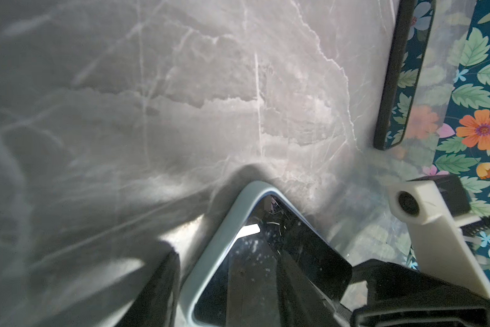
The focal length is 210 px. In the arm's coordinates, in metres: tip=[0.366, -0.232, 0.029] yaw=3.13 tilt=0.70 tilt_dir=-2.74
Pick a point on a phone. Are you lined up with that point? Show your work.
Phone: at (417, 2)
Going straight down, the gripper lands at: (216, 254)
Error right in the picture ≈ 0.218 m
Error up in the picture ≈ 0.150 m
Picture right, in the arm's axes = (cos(yaw), sin(yaw)) = (cos(3.13), sin(3.13)) = (-1.000, 0.012)
Picture up, in the arm's axes = (-sin(yaw), cos(yaw)) = (-0.012, -1.000)
Move = error right · picture right + error up · picture up = 0.218 · (-1.000, 0.012) + 0.150 · (-0.012, -1.000) = (-0.220, -0.147) m
Target = tip + move = (0.366, -0.232) + (-0.220, -0.147) = (0.146, -0.379) m
Distance to move = √((-0.220)² + (-0.147)²) = 0.265 m
Lined up (within 0.02 m)? 0.265 ≥ 0.02, so no
